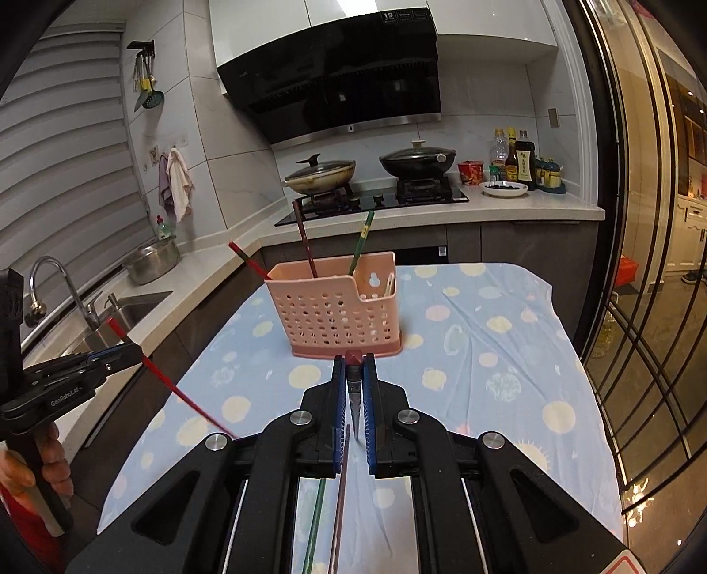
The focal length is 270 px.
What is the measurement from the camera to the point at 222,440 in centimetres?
6.1

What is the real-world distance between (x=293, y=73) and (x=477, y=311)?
1.104m

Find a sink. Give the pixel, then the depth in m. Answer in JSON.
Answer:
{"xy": [128, 309], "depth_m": 0.756}

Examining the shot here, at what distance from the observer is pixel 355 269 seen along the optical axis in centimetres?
40.9

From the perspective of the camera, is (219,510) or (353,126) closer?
(219,510)

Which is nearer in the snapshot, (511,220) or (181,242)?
(511,220)

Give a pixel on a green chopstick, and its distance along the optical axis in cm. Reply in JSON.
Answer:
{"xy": [316, 521], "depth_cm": 21.2}

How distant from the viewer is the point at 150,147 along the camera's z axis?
2.730 feet

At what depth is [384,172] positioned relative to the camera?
132.1cm

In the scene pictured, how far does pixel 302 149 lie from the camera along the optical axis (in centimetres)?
131.8

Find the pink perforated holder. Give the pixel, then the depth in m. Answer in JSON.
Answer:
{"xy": [336, 305], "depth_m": 0.379}

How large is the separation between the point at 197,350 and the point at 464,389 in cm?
68.0

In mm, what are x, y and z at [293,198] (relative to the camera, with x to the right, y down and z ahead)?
(-357, -561, 1472)

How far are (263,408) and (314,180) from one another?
0.919 meters

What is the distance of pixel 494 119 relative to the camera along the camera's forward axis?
1.045m

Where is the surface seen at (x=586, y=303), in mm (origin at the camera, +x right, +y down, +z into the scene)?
(996, 30, 873)

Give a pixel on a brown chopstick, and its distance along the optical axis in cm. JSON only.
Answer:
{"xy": [340, 508], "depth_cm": 22.5}

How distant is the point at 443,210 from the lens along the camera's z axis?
828mm

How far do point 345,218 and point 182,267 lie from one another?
652mm

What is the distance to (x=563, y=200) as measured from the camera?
0.788 meters

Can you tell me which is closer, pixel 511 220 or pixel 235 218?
pixel 511 220

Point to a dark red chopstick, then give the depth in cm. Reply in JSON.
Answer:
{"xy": [354, 380], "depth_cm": 11.5}
